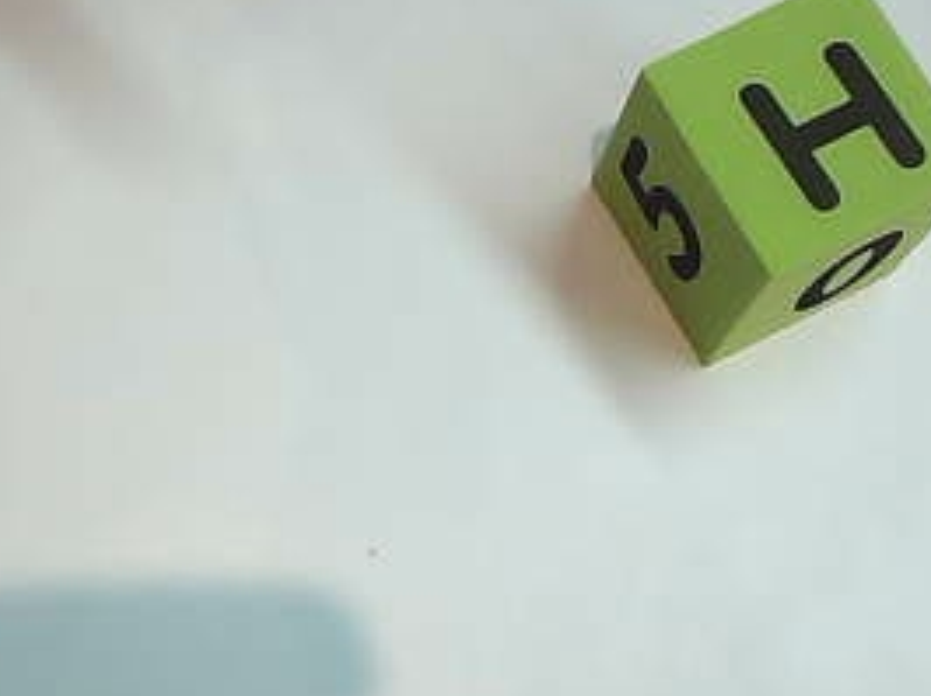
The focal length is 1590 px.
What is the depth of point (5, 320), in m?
0.361
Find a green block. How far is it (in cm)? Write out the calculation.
Location: (778, 162)
Endpoints: (706, 39), (858, 287)
Apparent size = sqrt((858 - 706)^2 + (287 - 39)^2) = 291 px
Real size: about 6.3 cm
Depth = focal length * real size / apparent size = 1590 * 6.3 / 291 = 34.4 cm
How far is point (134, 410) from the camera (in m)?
0.356
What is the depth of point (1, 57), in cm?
37.8
